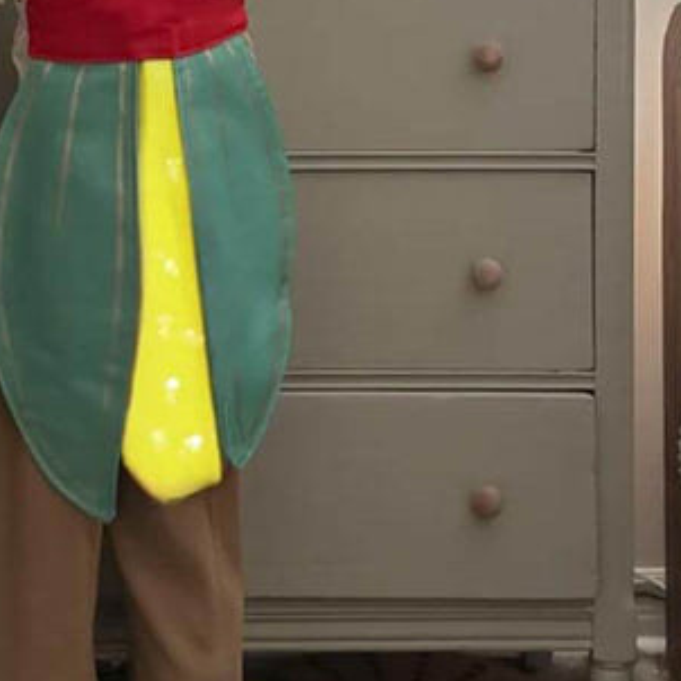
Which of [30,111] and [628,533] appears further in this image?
[628,533]

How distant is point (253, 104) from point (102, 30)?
0.53ft

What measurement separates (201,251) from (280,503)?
14.9 inches

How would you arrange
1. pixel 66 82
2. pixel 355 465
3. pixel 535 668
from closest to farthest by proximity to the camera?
pixel 66 82, pixel 355 465, pixel 535 668

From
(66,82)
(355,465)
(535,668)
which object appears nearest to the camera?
(66,82)

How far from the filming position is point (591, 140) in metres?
1.85

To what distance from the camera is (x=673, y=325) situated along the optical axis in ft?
7.33

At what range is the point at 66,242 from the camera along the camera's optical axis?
159 cm

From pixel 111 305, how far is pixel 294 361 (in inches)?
12.5

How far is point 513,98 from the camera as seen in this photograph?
184 cm

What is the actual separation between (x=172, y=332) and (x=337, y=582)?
0.41 meters

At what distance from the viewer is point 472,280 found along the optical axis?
1.86m

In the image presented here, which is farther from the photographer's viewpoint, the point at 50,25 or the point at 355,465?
the point at 355,465

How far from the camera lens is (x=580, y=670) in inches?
96.5

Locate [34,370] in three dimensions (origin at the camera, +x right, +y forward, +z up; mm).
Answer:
(-278, 1618, -28)

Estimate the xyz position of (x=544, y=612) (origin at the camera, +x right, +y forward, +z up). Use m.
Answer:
(0.22, 1.92, -0.29)

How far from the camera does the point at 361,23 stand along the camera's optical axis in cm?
183

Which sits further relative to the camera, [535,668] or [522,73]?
[535,668]

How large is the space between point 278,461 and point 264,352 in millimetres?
239

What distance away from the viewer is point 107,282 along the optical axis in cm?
159

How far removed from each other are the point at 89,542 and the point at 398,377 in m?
0.39

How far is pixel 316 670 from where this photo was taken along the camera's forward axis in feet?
7.57

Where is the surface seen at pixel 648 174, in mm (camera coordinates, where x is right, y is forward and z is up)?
(423, 2462, 228)
